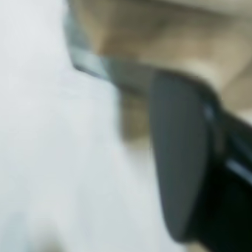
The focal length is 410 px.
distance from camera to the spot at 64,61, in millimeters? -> 169
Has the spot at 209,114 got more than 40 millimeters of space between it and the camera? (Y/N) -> Y.
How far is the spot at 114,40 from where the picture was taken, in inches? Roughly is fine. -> 5
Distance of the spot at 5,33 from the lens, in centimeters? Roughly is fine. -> 18
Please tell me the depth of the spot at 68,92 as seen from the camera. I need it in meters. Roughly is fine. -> 0.17
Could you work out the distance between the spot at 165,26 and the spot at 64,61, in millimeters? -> 57
